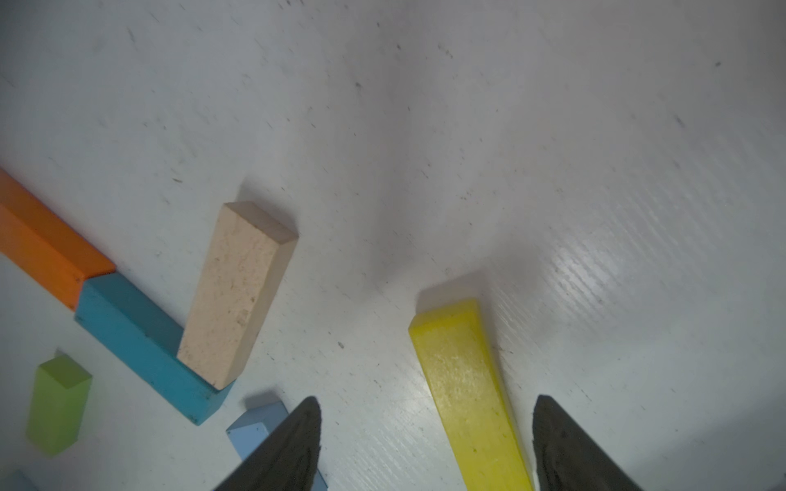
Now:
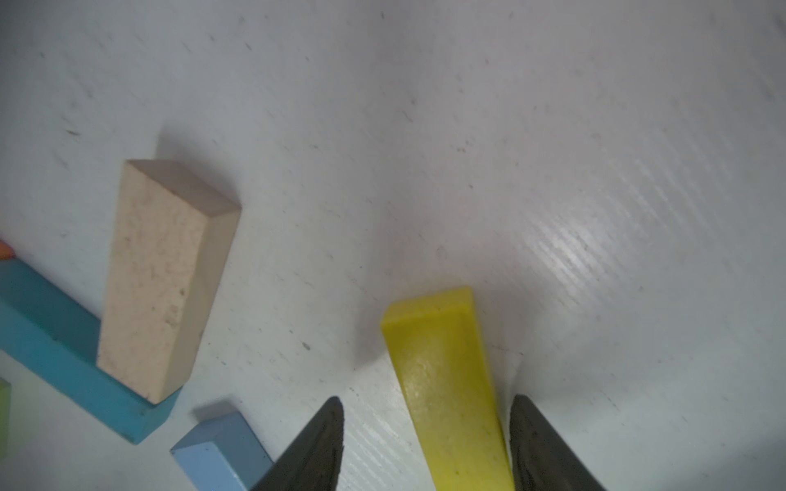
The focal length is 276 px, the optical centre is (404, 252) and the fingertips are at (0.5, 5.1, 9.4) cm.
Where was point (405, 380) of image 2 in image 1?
[429, 373]
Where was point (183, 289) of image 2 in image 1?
[254, 297]
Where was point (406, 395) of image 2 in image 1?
[430, 385]
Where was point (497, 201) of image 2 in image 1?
[490, 235]
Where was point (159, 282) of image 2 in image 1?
[236, 291]
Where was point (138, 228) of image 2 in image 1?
[226, 251]
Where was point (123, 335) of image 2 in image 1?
[202, 333]
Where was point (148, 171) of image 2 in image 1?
[238, 211]
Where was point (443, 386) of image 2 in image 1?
[459, 376]
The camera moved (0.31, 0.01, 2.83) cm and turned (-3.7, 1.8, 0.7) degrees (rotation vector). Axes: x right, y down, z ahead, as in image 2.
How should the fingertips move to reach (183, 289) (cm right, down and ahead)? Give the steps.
Same point in image 1: (254, 297)
Lens distortion: small
Without the rotation = (254, 297) rotated by (3.7, -1.8, -0.7) degrees = (244, 281)
Parallax in x = 244 - 183 = 61 px
Pixels from centre = 244 - 404 = -160 px
Depth = (focal length * move right - pixels from centre * move ahead) / parallax = (276 * 0.31 - (-160) * 2.83) / 61 = (85.56 - (-452.8)) / 61 = 538.36 / 61 = 8.8 cm
Right of the camera = (x - centre x) * depth / focal length = (183 - 404) * 8.8 / 276 = -7.0 cm
Down from the camera = (y - centre y) * depth / focal length = (289 - 252) * 8.8 / 276 = 1.2 cm
From the fingertips = (right, down, depth) - fingertips = (-7.0, 1.2, 8.8) - (0.5, 5.1, 9.4) = (-7.5, -3.9, -0.6) cm
Between the fingers? no
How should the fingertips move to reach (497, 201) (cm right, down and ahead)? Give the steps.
Same point in image 1: (490, 235)
Lens distortion: small
Without the rotation = (490, 235) rotated by (3.7, -1.8, -0.7) degrees = (481, 216)
Parallax in x = 481 - 497 = -16 px
Pixels from centre = 481 - 404 = 77 px
Depth = (focal length * move right - pixels from centre * move ahead) / parallax = (276 * 0.31 - 77 * 2.83) / (-16) = (85.56 - 217.91) / (-16) = -132.35 / (-16) = 8.3 cm
Right of the camera = (x - centre x) * depth / focal length = (497 - 404) * 8.3 / 276 = 2.8 cm
Down from the camera = (y - centre y) * depth / focal length = (201 - 252) * 8.3 / 276 = -1.5 cm
From the fingertips = (right, down, depth) - fingertips = (2.8, -1.5, 8.3) - (0.5, 5.1, 9.4) = (2.3, -6.6, -1.1) cm
Between the fingers? no
